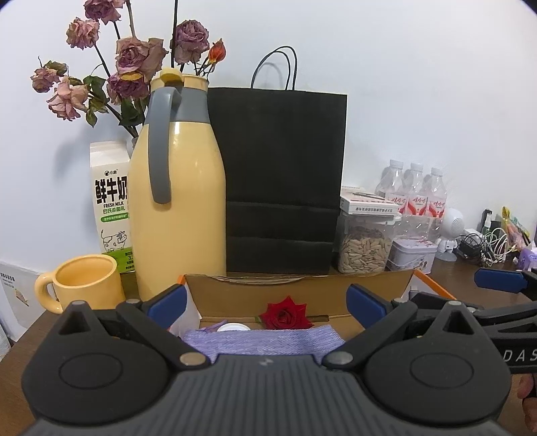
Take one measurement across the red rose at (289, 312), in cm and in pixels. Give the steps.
Real span ≈ 5.3 cm
Endpoints: (262, 313), (305, 312)
Span in the image = √((305 - 262)² + (313 - 312)²) = 43 px
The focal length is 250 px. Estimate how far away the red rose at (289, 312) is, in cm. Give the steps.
Depth = focal length × real span / span in the image = 250 × 5.3 / 43 = 30.8 cm
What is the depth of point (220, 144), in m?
0.41
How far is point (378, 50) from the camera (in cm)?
44.3
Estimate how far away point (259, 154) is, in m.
0.41
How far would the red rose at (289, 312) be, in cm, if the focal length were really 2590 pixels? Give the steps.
Depth = focal length × real span / span in the image = 2590 × 5.3 / 43 = 319.2 cm
